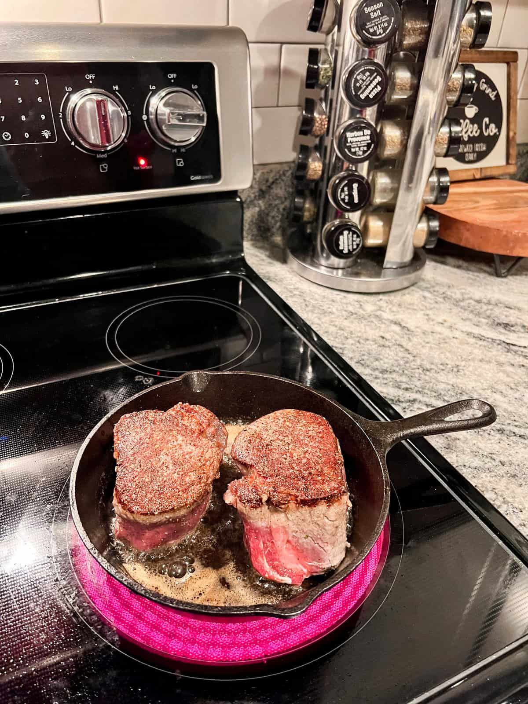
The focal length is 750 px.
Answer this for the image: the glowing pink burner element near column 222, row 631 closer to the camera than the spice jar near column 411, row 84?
Yes

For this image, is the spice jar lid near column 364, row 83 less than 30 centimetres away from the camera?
No

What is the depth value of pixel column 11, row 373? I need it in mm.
677 millimetres, roughly.

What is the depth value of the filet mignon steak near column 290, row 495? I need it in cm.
Around 50.2 centimetres.

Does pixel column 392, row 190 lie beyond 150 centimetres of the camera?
No

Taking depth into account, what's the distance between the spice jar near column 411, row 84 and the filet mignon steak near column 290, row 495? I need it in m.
Looks like 0.460 metres.

